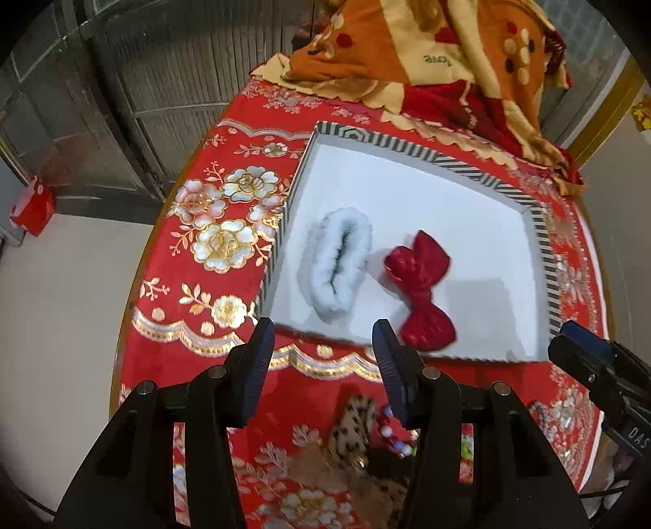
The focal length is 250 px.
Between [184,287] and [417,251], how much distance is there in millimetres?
216

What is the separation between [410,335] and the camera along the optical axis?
7.32 inches

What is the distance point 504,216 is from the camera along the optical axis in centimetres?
28.0

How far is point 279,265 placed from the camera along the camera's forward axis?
0.213 metres

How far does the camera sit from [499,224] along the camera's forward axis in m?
0.273

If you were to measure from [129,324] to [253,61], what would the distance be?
708mm

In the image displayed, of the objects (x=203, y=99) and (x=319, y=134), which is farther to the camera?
(x=203, y=99)

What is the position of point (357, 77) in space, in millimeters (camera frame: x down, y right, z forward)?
(-317, 60, 333)

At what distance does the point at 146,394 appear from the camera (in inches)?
2.37

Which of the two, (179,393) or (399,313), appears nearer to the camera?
(179,393)

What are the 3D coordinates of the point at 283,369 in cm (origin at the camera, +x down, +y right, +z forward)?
(8.5, -3.2, 19.2)

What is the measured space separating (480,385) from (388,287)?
144 millimetres

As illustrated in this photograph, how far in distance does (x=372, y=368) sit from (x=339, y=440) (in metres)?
0.069

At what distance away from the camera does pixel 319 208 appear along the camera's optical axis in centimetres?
24.9

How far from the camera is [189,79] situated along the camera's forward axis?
0.547m

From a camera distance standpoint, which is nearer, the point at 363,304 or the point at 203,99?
the point at 363,304

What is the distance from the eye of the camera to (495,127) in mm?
350
